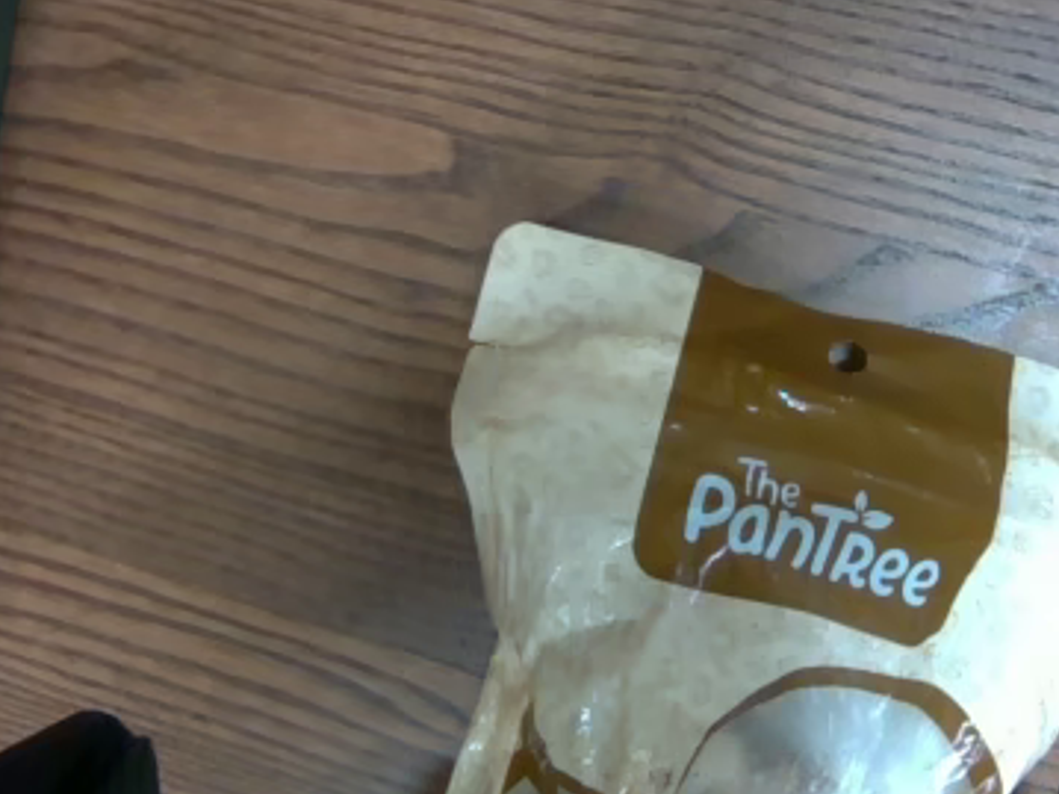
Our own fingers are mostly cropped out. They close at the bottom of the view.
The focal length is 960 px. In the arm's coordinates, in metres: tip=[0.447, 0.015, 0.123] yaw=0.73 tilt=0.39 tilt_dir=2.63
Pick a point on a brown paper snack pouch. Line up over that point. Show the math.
Brown paper snack pouch: pixel (833, 515)
Going straight down, the gripper lands at: (654, 570)
Offset right in the image ≈ 0.033 m
Offset up in the image ≈ 0.010 m
Image right, in the arm's axes = (cos(yaw), sin(yaw)) = (cos(0.73), sin(0.73)) = (0.745, 0.667)
Image up, in the arm's axes = (-sin(yaw), cos(yaw)) = (-0.667, 0.745)
Move = offset right * image right + offset up * image up = 0.033 * (0.745, 0.667) + 0.010 * (-0.667, 0.745) = (0.018, 0.029) m
Target = tip + move = (0.447, 0.015) + (0.018, 0.029) = (0.465, 0.044) m
Distance to move = sqrt(0.018^2 + 0.029^2) = 0.034 m
Lined up before the move (within 0.02 m)? 0.034 >= 0.02, so no
